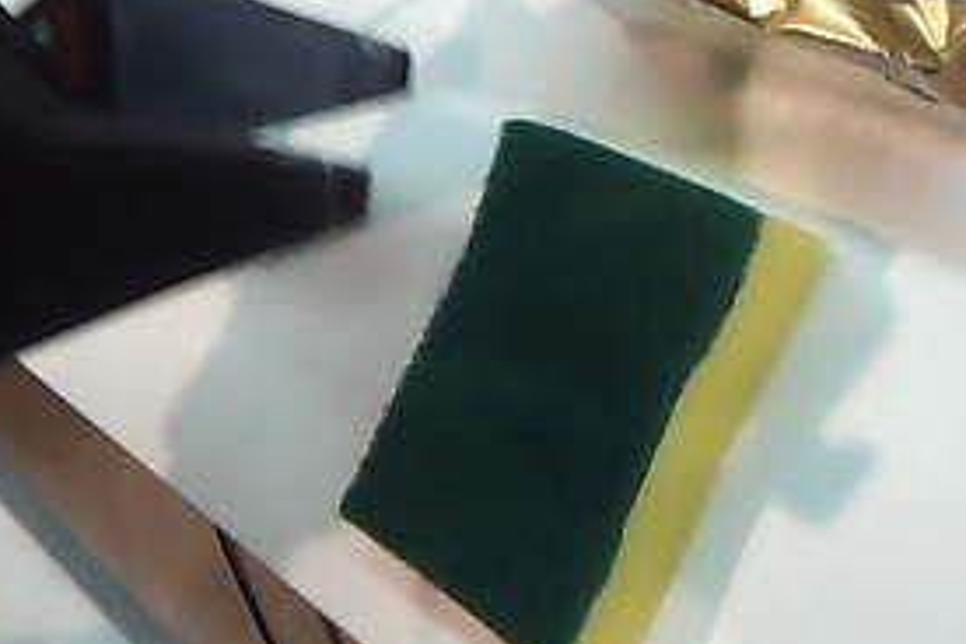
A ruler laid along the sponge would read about 100 mm.
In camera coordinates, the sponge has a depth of 326 mm.
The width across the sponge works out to 70 mm.
